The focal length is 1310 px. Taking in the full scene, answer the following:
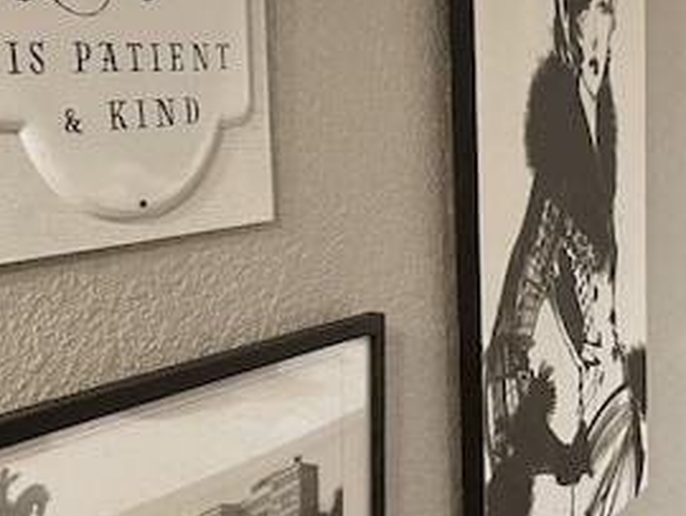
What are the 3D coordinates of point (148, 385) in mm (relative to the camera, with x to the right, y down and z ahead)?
(-142, 95, 988)

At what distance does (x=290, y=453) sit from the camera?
115cm

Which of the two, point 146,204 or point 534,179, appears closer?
point 146,204

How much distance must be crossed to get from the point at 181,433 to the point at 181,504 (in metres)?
0.06

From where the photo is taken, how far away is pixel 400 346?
4.50ft

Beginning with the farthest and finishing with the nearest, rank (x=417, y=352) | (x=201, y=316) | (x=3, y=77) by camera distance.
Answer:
(x=417, y=352)
(x=201, y=316)
(x=3, y=77)

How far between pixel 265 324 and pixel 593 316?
2.39 feet

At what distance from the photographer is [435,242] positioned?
143cm

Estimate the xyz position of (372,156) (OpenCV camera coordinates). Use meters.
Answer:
(0.03, -0.10, 1.31)

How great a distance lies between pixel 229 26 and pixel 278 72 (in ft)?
0.34

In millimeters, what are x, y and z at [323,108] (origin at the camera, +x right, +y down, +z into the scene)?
(-16, -137, 1227)

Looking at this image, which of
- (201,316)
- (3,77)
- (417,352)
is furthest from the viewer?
(417,352)

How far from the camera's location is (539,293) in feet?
5.26

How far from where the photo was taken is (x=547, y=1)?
1585 millimetres

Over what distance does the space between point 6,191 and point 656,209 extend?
1.43 meters

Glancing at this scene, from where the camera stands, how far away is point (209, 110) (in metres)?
1.05

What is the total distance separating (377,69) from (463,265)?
0.86ft

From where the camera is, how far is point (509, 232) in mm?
1520

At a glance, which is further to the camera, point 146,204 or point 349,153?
point 349,153

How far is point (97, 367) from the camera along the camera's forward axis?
3.23 feet

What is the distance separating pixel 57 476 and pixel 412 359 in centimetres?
55

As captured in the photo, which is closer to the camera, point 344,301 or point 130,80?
point 130,80

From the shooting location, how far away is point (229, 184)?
1.09m
